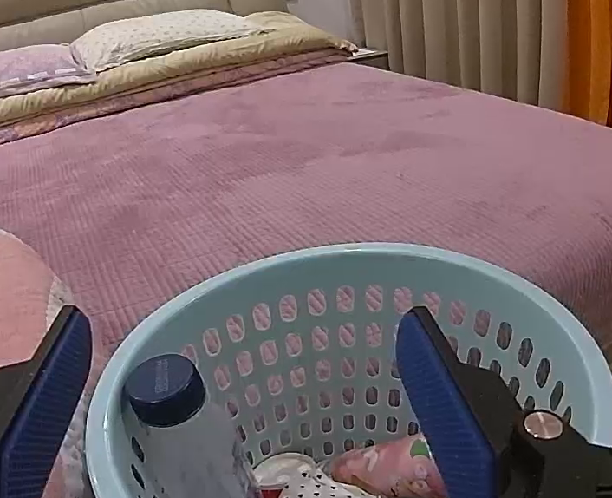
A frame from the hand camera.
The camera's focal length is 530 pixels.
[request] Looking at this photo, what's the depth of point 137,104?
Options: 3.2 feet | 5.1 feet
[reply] 5.1 feet
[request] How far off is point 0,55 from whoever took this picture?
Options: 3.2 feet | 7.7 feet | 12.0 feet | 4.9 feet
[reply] 4.9 feet
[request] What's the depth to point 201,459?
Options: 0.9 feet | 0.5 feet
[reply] 0.9 feet
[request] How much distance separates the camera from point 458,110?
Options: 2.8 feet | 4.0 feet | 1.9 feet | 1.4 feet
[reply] 4.0 feet
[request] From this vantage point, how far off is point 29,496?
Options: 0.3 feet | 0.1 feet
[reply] 0.3 feet
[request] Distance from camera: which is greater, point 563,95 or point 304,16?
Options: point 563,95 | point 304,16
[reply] point 304,16
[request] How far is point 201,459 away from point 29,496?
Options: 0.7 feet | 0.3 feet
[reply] 0.7 feet
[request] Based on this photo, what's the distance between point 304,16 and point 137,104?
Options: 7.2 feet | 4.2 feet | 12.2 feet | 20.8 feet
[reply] 4.2 feet
